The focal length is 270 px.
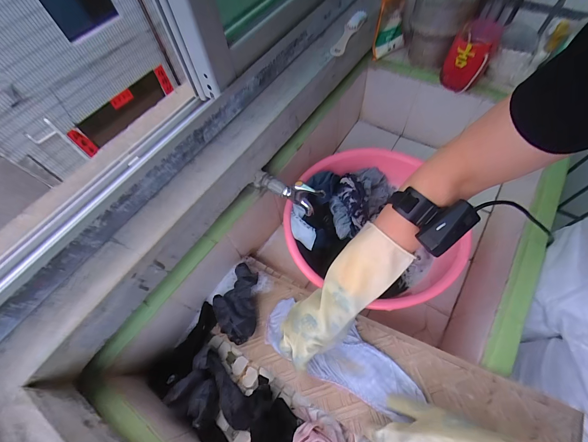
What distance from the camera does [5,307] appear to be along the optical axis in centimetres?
33.7

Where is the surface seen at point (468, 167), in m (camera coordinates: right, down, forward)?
(0.198, -0.061, 0.311)

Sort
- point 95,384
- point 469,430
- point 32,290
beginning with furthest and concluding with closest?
point 95,384 > point 32,290 > point 469,430

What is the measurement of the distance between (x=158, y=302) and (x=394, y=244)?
0.416 m

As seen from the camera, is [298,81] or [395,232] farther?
[298,81]

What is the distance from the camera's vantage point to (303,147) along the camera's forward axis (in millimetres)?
686

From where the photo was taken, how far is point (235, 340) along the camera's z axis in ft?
1.755

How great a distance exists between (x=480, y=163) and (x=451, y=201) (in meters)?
0.065

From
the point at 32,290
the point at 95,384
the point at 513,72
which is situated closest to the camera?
the point at 32,290

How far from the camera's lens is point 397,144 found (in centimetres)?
92.9

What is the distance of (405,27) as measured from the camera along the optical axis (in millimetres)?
767

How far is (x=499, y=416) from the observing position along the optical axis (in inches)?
14.05

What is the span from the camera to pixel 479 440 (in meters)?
0.286

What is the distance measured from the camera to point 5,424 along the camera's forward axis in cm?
31.1

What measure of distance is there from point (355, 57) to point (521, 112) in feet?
1.846

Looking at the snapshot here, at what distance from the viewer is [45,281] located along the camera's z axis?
362mm

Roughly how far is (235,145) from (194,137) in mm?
73

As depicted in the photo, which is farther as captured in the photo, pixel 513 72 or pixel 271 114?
pixel 513 72

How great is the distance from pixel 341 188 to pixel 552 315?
42.6 cm

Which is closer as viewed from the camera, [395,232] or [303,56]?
[395,232]

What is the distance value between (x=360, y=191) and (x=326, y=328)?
13.37 inches

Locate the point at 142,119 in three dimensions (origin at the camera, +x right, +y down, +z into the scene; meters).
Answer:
(-0.290, -0.195, 0.527)

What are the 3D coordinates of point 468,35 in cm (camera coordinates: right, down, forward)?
(41.2, -43.7, 64.9)
